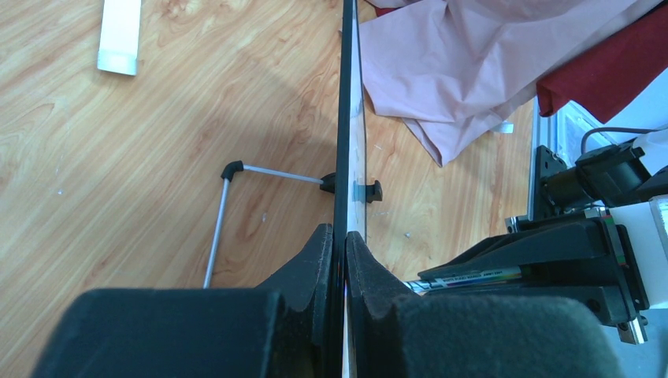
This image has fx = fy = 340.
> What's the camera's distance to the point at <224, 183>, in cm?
32.6 centimetres
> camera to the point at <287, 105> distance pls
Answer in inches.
15.6 inches
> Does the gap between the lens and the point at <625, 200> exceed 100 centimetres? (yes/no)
no
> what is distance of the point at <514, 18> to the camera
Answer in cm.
42.6 centimetres
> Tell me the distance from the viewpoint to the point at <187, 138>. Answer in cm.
32.6 centimetres
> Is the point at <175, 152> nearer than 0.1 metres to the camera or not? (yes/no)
no
